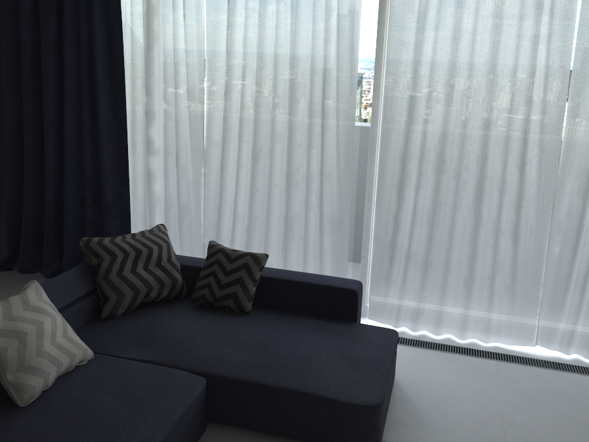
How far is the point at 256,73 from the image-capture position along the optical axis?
396 cm

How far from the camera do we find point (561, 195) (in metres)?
3.61

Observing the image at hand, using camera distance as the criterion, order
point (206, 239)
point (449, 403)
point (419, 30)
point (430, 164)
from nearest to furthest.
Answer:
1. point (449, 403)
2. point (419, 30)
3. point (430, 164)
4. point (206, 239)

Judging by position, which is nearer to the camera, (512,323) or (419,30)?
(419,30)

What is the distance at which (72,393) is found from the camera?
2.66 m

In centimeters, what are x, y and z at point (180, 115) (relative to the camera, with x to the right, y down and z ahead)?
(-84, -77, 421)

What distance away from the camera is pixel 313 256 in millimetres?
4252

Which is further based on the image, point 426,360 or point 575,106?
point 426,360

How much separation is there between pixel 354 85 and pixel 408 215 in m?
0.95

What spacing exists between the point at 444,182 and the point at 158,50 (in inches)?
88.6

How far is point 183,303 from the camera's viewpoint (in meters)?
3.66

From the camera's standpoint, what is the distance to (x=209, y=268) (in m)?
3.61

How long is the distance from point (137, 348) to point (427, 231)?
1.97 meters

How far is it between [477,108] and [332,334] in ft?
5.55

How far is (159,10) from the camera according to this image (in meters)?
4.11

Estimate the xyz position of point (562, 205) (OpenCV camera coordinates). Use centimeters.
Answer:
(168, -10, 363)

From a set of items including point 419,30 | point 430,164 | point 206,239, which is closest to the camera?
point 419,30

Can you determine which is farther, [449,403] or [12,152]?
[12,152]

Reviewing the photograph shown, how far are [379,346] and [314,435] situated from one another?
65 cm

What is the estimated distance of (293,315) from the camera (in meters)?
3.56

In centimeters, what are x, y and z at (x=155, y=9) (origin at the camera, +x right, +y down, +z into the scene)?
(-100, -153, 410)

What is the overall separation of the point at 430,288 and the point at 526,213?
810 millimetres

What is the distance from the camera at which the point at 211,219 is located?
4.39 meters
